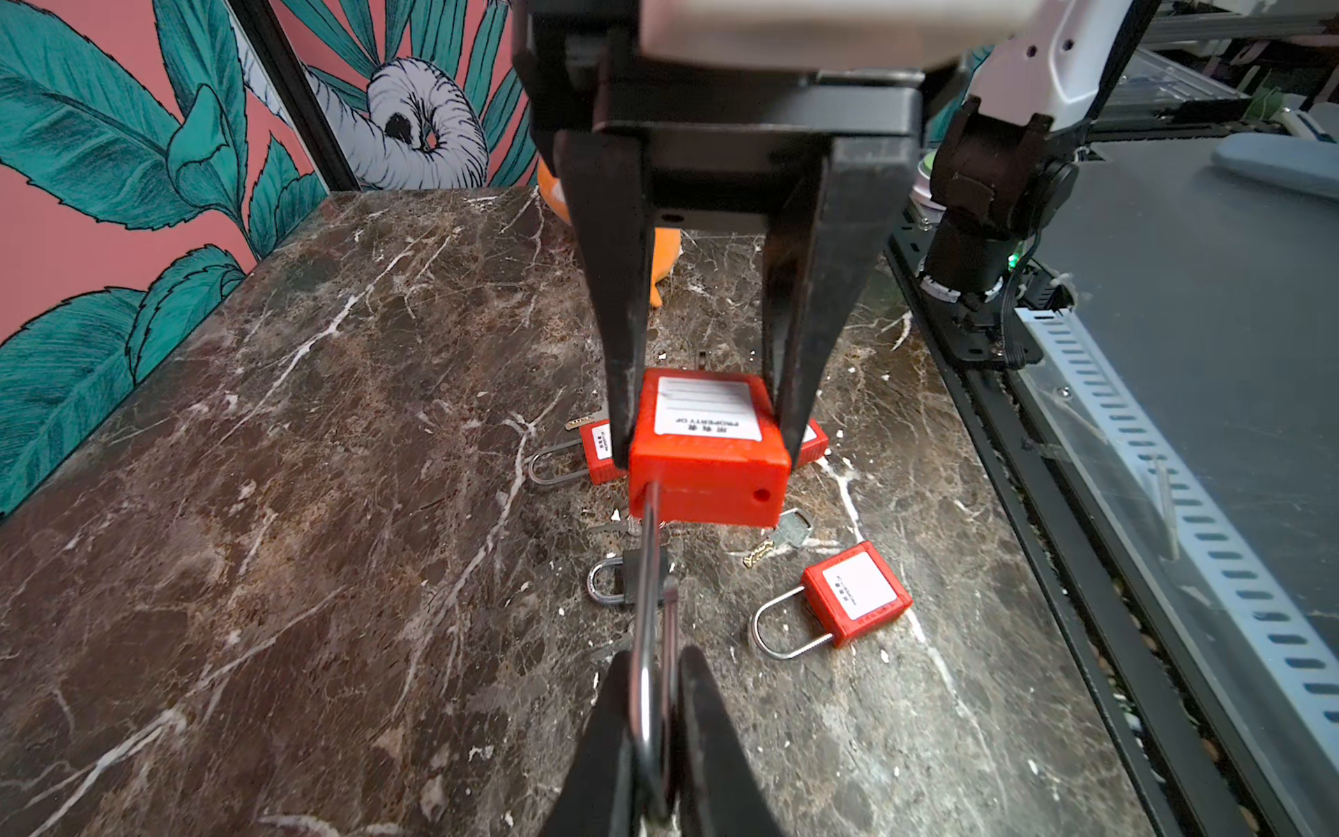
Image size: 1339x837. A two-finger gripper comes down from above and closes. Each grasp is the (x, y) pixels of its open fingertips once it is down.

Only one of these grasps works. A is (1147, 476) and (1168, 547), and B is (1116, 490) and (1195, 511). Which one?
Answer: B

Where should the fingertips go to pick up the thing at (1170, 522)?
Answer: [[1132, 503], [1183, 519]]

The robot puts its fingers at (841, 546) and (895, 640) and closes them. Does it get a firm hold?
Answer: Yes

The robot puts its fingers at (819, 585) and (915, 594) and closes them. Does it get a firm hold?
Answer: No

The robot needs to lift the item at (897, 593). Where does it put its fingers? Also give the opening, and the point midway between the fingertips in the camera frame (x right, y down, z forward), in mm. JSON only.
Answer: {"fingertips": [[819, 549], [884, 654]], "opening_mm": 61, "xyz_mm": [113, 105, 272]}

